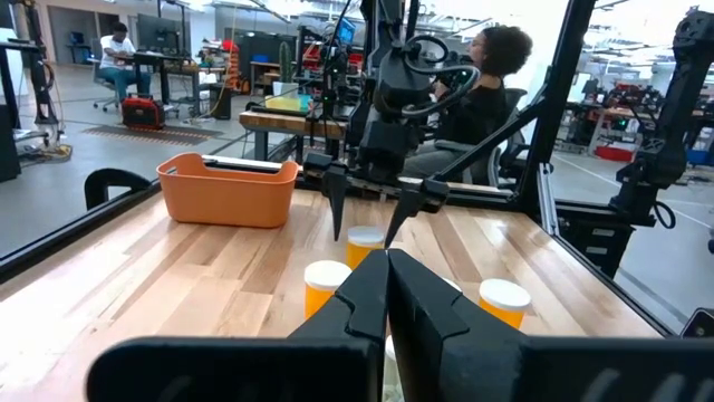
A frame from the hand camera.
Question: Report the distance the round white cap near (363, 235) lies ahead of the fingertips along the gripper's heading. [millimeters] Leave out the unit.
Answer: 304

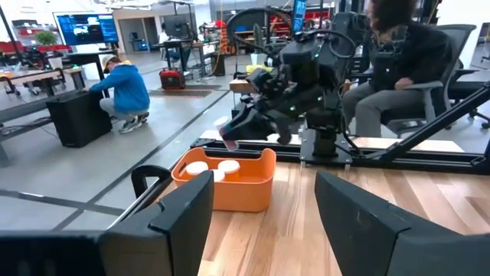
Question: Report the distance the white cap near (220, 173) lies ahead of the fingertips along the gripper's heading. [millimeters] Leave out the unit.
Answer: 349

